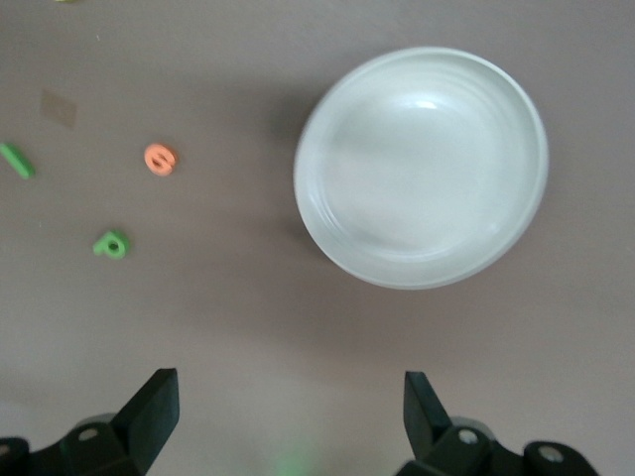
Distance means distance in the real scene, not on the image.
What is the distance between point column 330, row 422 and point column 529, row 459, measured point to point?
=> 0.412 m.
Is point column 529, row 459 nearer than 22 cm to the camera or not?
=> Yes.
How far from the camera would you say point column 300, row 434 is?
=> 0.480 m.
